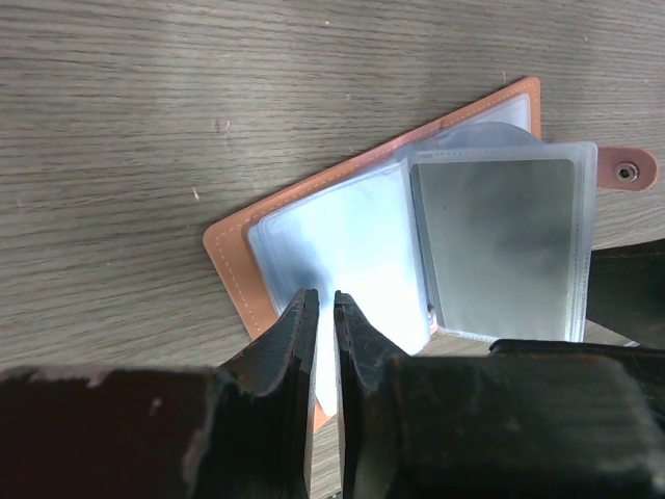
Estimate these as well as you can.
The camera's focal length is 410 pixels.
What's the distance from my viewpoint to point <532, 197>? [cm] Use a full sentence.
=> Point <532, 197> appears at a camera distance of 13.6 centimeters.
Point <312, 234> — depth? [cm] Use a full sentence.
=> Looking through the camera, point <312, 234> is about 14.6 centimeters away.
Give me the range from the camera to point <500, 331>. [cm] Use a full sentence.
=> From the lens, point <500, 331> is about 17.7 centimeters away.
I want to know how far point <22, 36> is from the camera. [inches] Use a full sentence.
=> The z-distance from the camera to point <22, 36> is 3.7 inches.
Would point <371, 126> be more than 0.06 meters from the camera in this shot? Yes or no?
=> yes
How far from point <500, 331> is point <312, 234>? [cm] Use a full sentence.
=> Point <312, 234> and point <500, 331> are 9.5 centimeters apart.
